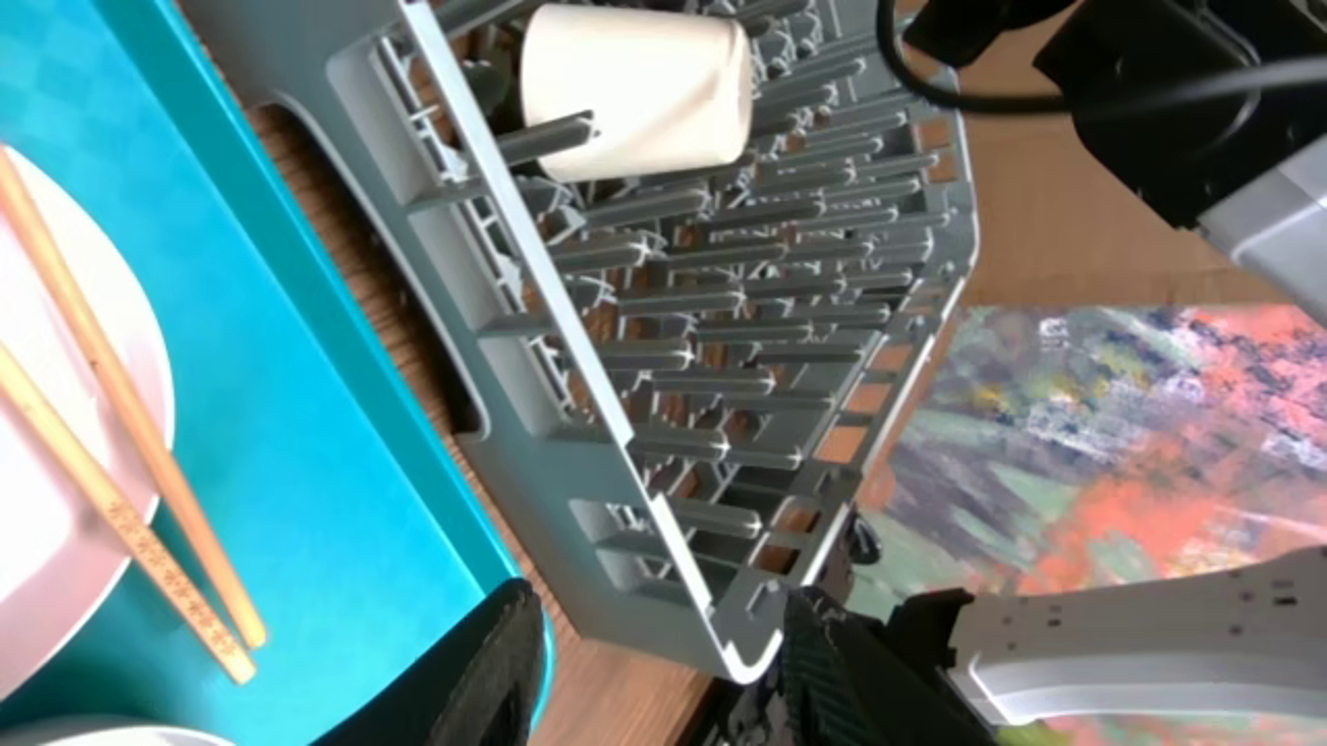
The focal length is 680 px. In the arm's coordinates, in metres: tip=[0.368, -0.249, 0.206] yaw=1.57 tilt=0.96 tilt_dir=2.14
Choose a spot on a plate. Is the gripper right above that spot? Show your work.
Plate: pixel (63, 552)
Spot straight below the gripper: (189, 467)
Gap right in the image ≈ -0.034 m
Gap up in the image ≈ -0.020 m
Image right, in the arm's axes = (cos(yaw), sin(yaw)) = (cos(1.57), sin(1.57)) = (0.001, 1.000)
Image up, in the arm's axes = (-sin(yaw), cos(yaw)) = (-1.000, 0.001)
Move = gap right × image right + gap up × image up = -0.034 × (0.001, 1.000) + (-0.020) × (-1.000, 0.001) = (0.020, -0.034) m
Goal = tip + move = (0.368, -0.249) + (0.020, -0.034) = (0.388, -0.283) m
Distance to move = √(0.020² + (-0.034)²) = 0.039 m
Lined up (within 0.02 m)? 0.039 ≥ 0.02, so no
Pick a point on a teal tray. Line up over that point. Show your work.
Teal tray: pixel (361, 541)
Spot straight below the gripper: (189, 467)
Gap right in the image ≈ 0.062 m
Gap up in the image ≈ -0.037 m
Image right, in the arm's axes = (cos(yaw), sin(yaw)) = (cos(1.57), sin(1.57)) = (0.001, 1.000)
Image up, in the arm's axes = (-sin(yaw), cos(yaw)) = (-1.000, 0.001)
Move = gap right × image right + gap up × image up = 0.062 × (0.001, 1.000) + (-0.037) × (-1.000, 0.001) = (0.037, 0.062) m
Goal = tip + move = (0.368, -0.249) + (0.037, 0.062) = (0.405, -0.187) m
Distance to move = √(0.037² + 0.062²) = 0.072 m
Lined up already (within 0.02 m)? 0.072 ≥ 0.02, so no
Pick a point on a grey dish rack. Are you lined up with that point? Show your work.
Grey dish rack: pixel (679, 313)
Spot straight below the gripper: (189, 467)
Gap right in the image ≈ 0.212 m
Gap up in the image ≈ 0.067 m
Image right, in the arm's axes = (cos(yaw), sin(yaw)) = (cos(1.57), sin(1.57)) = (0.001, 1.000)
Image up, in the arm's axes = (-sin(yaw), cos(yaw)) = (-1.000, 0.001)
Move = gap right × image right + gap up × image up = 0.212 × (0.001, 1.000) + 0.067 × (-1.000, 0.001) = (-0.067, 0.212) m
Goal = tip + move = (0.368, -0.249) + (-0.067, 0.212) = (0.301, -0.037) m
Distance to move = √((-0.067)² + 0.212²) = 0.222 m
Lined up (within 0.02 m)? 0.222 ≥ 0.02, so no
